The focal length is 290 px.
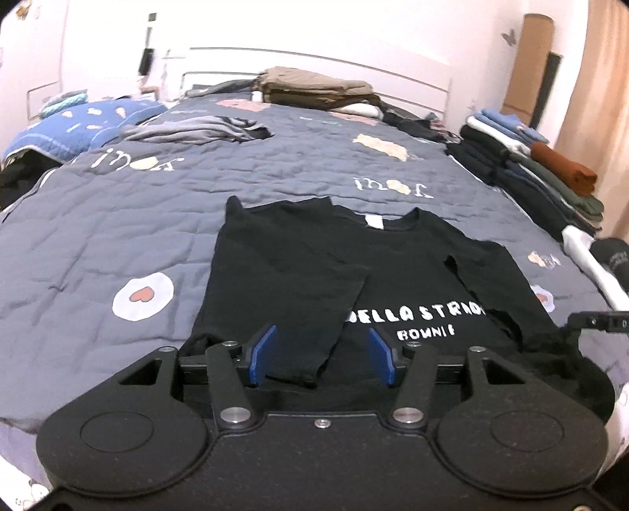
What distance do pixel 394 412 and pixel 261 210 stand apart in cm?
38.2

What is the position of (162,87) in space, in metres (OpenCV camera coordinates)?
(-1.048, -1.121, 1.475)

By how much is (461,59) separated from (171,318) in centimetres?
226.8

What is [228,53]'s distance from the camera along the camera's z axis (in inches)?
54.04

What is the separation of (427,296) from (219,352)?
29.1cm

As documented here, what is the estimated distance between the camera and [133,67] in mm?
1321

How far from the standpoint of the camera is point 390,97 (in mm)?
1658

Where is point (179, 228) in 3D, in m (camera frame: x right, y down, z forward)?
(-0.190, -0.040, 0.357)

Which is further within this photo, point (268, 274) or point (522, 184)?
point (522, 184)

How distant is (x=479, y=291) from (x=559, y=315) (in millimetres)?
184

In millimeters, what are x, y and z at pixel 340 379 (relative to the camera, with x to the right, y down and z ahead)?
(14, 100, 232)

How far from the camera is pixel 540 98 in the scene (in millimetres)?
1412

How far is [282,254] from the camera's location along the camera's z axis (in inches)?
12.86

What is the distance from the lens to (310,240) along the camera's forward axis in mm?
379

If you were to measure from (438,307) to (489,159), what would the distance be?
848 mm

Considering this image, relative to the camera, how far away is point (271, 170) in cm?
57.3

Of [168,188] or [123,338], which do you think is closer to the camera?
[123,338]

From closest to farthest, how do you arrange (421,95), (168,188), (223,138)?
(168,188)
(223,138)
(421,95)

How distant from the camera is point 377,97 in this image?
1.521 metres

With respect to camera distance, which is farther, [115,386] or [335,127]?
[335,127]

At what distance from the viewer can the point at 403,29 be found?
142.0cm

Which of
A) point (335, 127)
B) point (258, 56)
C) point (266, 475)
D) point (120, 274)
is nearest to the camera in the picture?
point (266, 475)

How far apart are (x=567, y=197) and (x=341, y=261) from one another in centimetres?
72.0
